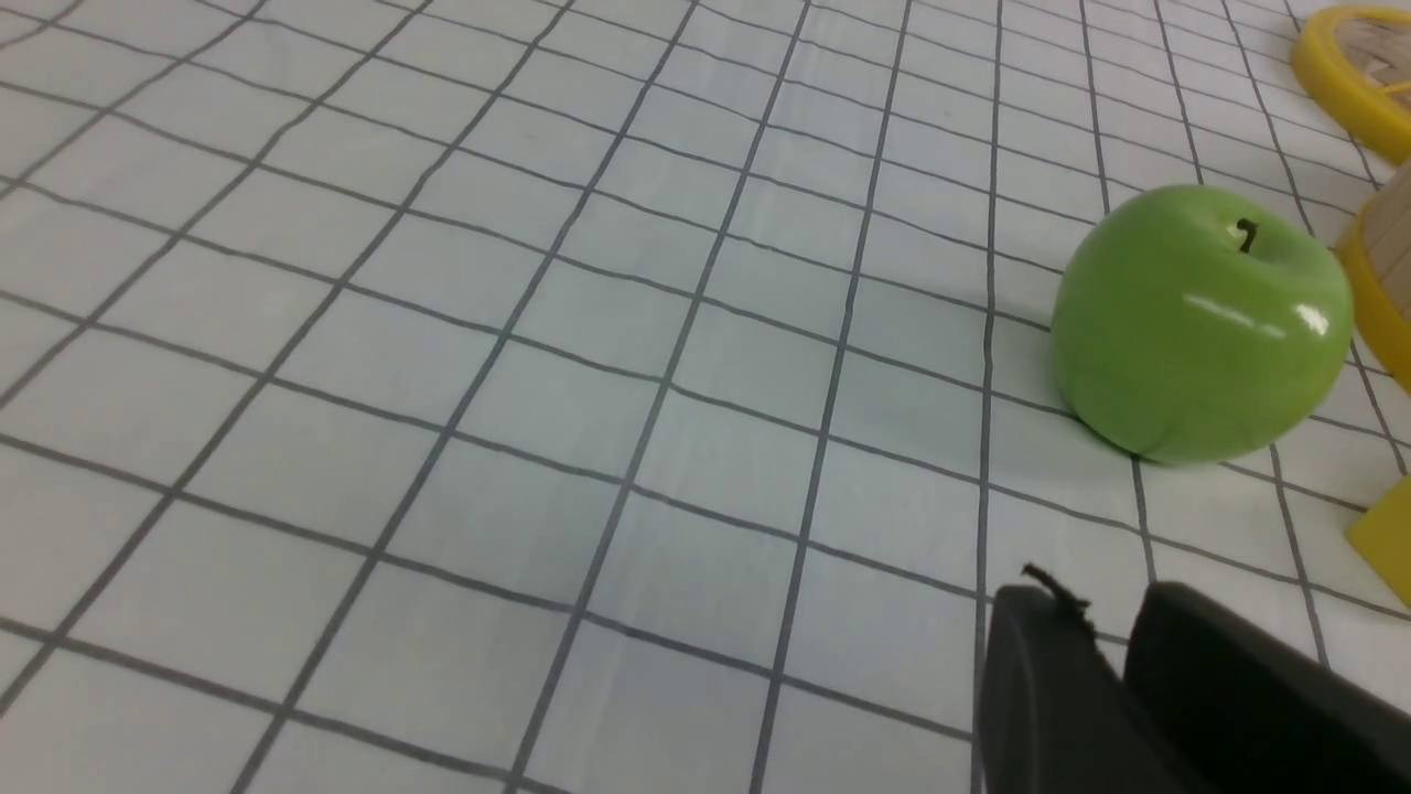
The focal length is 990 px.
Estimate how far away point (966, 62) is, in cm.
47.5
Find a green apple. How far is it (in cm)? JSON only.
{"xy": [1203, 312], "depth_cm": 26.6}
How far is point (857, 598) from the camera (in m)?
0.25
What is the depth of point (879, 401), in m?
0.30
